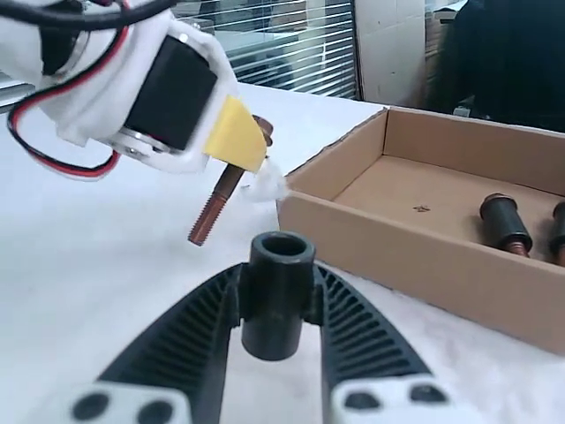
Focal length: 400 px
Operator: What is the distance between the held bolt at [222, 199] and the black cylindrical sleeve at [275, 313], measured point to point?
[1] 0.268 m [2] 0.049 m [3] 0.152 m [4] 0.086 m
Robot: [4] 0.086 m
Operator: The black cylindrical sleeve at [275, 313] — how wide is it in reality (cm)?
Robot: 2.0 cm
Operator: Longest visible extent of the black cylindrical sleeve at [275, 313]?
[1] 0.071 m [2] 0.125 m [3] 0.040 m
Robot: [3] 0.040 m
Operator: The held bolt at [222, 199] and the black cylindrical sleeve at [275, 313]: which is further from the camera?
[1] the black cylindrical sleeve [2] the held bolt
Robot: [2] the held bolt
